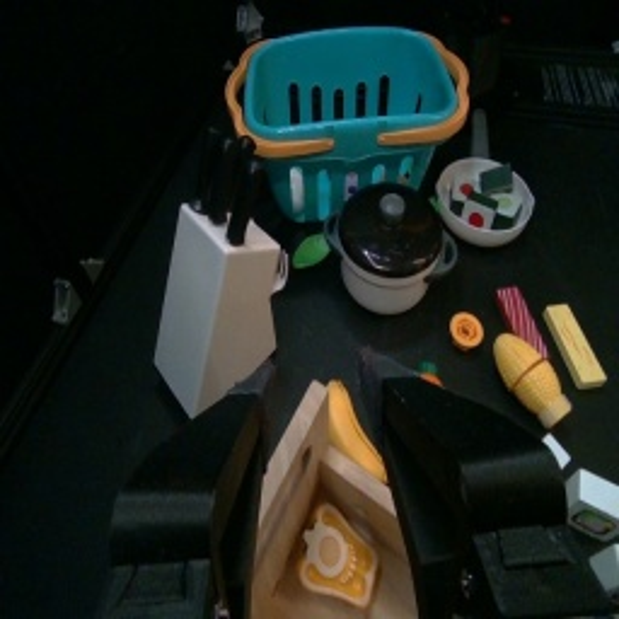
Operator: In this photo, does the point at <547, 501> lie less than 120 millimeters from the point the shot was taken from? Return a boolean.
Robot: True
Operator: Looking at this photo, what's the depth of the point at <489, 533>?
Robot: Roughly 71 millimeters
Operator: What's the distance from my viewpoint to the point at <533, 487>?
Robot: Roughly 72 millimeters
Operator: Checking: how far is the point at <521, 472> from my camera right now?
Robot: Roughly 72 millimeters
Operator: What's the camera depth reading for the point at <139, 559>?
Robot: Roughly 68 millimeters
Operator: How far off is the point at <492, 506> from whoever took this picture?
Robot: Roughly 71 millimeters
